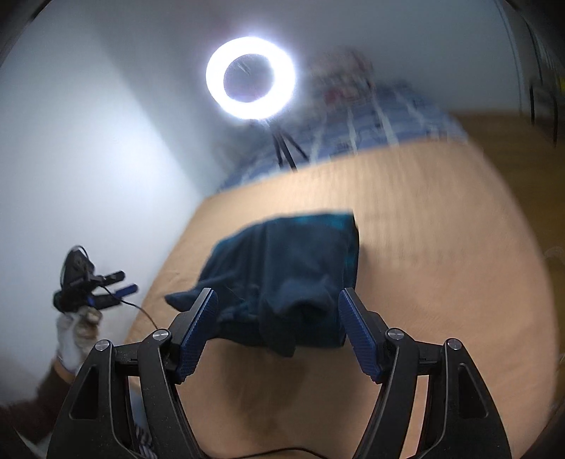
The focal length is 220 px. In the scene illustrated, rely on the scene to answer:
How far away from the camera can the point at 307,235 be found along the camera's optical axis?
12.40 inches

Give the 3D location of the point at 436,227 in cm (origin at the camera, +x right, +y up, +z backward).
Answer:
(27.1, 1.2, -29.4)

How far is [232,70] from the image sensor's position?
0.50 meters

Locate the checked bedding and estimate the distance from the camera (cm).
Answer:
(353, 123), 76.1 cm

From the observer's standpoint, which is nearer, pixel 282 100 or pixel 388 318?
pixel 388 318

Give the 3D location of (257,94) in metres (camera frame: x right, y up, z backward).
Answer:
(-0.058, 0.423, -0.550)

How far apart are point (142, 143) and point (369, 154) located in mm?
748

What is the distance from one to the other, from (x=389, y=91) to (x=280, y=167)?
2.803 feet

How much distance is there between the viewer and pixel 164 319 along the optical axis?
45.6cm

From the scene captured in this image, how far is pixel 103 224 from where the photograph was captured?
0.50m

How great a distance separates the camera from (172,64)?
681 millimetres

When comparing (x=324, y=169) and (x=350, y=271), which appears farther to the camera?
(x=324, y=169)

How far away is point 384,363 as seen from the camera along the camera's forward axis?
0.203 feet

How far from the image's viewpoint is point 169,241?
2.335 ft

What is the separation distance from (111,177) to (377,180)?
76.4cm

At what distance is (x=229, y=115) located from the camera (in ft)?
3.34

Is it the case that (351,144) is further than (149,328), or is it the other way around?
(351,144)

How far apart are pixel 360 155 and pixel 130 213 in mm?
727
